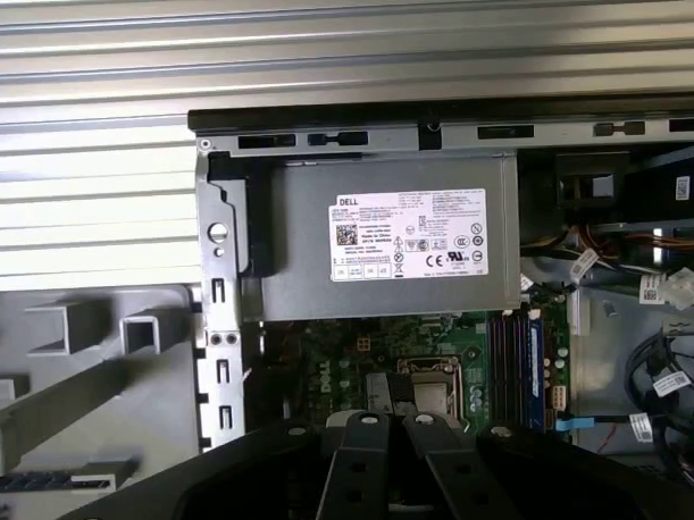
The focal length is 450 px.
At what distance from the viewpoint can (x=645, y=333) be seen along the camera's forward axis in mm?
380

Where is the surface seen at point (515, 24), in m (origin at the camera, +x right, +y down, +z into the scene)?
(0.136, -0.191, 0.362)

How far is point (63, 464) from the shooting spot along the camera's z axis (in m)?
0.379

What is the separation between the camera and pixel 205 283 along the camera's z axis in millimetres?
209

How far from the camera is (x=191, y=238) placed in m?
0.377

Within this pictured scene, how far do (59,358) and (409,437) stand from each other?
371 millimetres

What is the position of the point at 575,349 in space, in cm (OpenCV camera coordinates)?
(19.6, 7.7, 37.9)

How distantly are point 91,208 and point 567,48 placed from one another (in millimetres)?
415

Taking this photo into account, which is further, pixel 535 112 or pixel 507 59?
pixel 507 59

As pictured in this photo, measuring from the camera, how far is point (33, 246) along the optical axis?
0.380 meters

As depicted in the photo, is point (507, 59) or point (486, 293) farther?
point (507, 59)

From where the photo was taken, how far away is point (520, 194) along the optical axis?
37.6 cm

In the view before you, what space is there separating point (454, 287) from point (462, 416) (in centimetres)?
18.8

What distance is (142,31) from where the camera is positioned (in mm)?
369

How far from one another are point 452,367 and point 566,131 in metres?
0.216

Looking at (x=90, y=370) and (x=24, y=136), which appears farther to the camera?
(x=24, y=136)

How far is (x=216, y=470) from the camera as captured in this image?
9.2cm
